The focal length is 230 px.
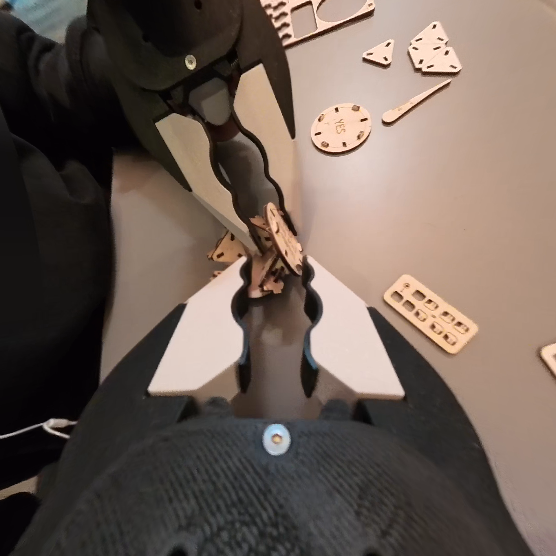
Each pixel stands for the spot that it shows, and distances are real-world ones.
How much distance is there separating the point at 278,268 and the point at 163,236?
0.451 feet

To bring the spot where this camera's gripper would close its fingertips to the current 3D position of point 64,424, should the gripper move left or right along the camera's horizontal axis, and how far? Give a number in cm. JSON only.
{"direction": "left", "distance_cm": 17.4}

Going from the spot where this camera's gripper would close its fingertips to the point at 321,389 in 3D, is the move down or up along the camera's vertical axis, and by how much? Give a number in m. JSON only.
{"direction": "down", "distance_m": 0.049}

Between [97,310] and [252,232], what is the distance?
18.4 cm

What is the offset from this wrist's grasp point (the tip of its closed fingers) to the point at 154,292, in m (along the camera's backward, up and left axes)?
(-0.070, -0.028, 0.118)

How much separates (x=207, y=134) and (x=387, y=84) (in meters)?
0.18

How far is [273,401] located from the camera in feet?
0.56

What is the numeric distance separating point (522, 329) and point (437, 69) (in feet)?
0.71

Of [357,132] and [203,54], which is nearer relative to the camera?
[203,54]

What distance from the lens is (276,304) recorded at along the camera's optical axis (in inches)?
7.38

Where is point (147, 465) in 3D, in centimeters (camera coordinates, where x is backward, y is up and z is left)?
(-4.6, -3.7, 2.6)

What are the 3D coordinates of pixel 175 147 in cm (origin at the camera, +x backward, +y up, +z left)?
(-14.1, 7.9, 6.2)

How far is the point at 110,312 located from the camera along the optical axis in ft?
0.76

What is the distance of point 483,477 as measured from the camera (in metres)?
0.05

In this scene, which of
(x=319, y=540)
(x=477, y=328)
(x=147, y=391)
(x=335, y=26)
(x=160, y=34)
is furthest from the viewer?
(x=335, y=26)

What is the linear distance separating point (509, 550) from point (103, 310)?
29.1 centimetres

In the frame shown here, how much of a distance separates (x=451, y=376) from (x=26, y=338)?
299 mm

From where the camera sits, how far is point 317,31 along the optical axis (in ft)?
0.81

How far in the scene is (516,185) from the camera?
0.536 ft

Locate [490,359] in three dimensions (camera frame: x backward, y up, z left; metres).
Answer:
(-0.142, -0.050, -0.130)

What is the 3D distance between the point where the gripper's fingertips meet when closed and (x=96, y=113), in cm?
26.4

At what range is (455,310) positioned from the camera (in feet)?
0.49

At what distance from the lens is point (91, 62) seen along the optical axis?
8.44 inches

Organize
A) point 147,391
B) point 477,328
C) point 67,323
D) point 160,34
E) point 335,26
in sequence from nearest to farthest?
point 147,391
point 160,34
point 477,328
point 67,323
point 335,26

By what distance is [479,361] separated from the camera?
0.471 ft

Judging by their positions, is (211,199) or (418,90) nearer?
(211,199)

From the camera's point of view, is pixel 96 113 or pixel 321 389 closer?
pixel 321 389
